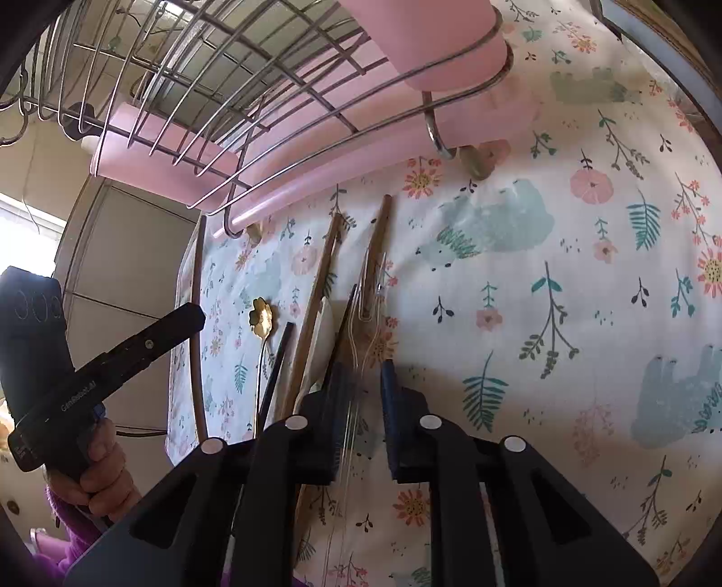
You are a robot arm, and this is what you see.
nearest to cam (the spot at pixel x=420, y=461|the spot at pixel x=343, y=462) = spot at pixel x=420, y=461
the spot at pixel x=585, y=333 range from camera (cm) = 8
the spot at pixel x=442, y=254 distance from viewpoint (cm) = 12
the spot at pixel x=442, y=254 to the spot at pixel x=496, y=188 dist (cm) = 4
